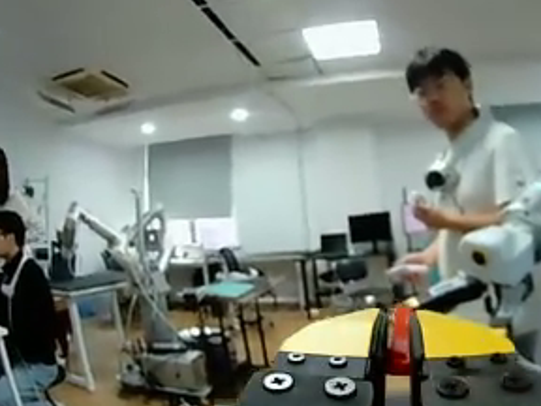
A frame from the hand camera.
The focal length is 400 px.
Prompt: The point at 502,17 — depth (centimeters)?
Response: It's 255 cm away.

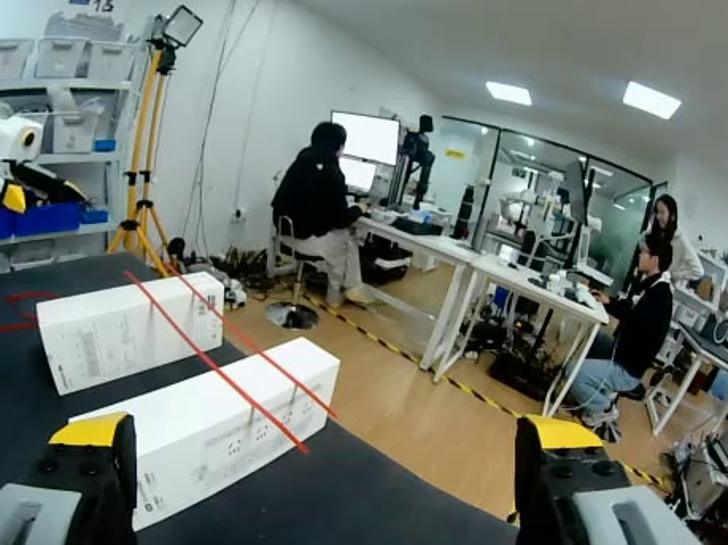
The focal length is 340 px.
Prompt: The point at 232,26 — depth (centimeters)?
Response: It's 209 cm away.

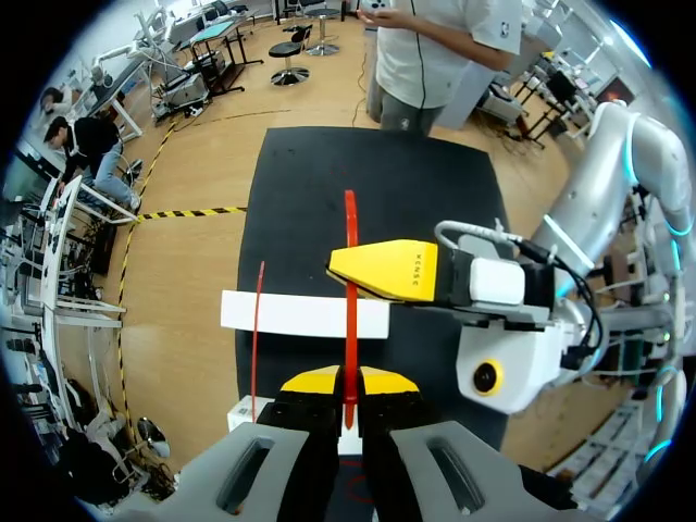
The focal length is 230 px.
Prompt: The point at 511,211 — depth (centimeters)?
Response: It's 148 cm away.

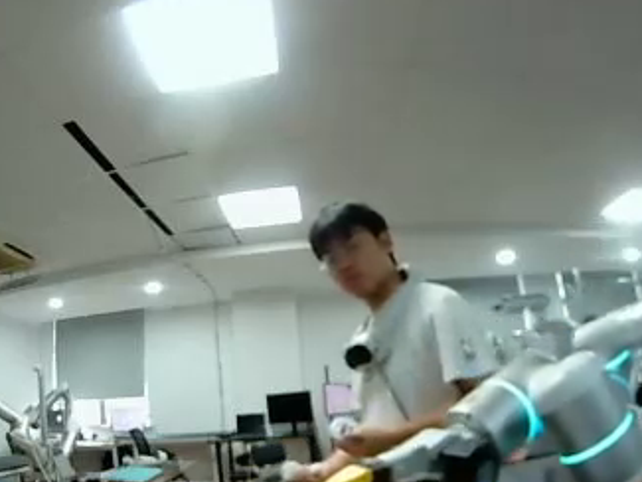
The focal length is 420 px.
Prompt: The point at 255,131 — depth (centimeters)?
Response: It's 238 cm away.

